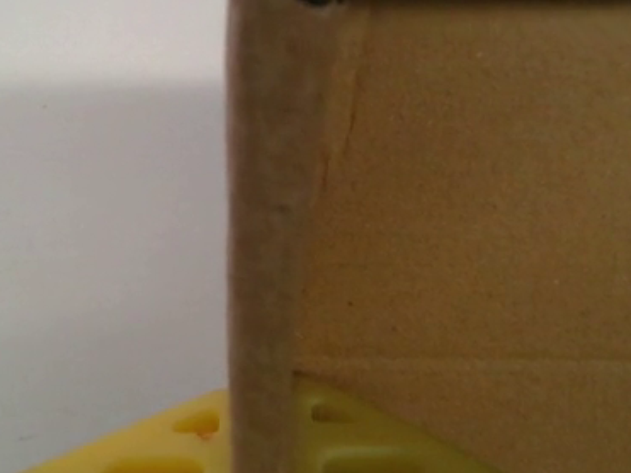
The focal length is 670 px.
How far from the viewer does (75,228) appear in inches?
8.28

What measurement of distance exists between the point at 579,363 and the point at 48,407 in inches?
5.61

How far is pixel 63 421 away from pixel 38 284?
0.042 meters

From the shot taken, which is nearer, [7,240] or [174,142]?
[7,240]

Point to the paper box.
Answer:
[264,276]

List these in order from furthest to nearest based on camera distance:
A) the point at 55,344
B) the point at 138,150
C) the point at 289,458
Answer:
the point at 138,150, the point at 55,344, the point at 289,458

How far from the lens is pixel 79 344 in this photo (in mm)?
191

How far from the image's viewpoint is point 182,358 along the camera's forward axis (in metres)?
0.198

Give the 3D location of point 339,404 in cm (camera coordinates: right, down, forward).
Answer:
(0.3, 2.1, 8.6)

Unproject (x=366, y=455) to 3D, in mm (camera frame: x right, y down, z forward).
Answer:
(5, 23, 74)

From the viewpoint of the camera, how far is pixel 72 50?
25.0cm

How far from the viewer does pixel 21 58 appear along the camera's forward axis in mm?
241

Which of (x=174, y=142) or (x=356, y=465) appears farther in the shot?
(x=174, y=142)

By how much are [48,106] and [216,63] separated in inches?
2.78

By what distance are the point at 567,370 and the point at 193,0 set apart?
0.246m

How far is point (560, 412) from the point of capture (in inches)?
3.57

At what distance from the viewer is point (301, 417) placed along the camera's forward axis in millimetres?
83

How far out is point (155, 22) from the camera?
0.271 m
